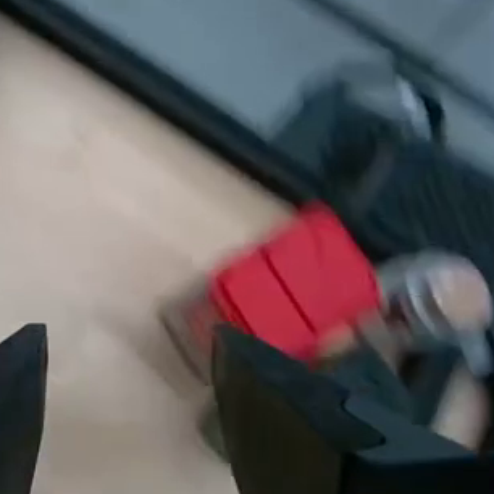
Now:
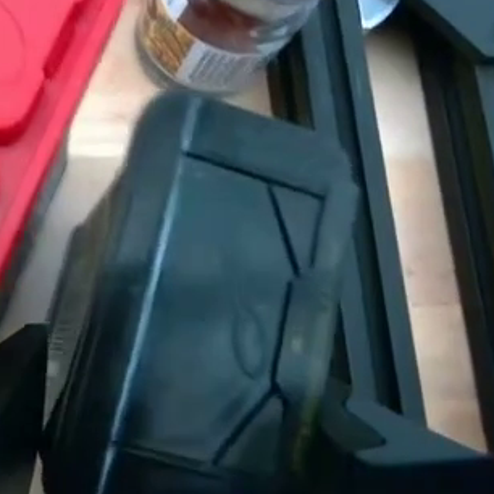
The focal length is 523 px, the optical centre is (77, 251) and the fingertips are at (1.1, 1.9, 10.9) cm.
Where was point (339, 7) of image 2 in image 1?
[460, 355]
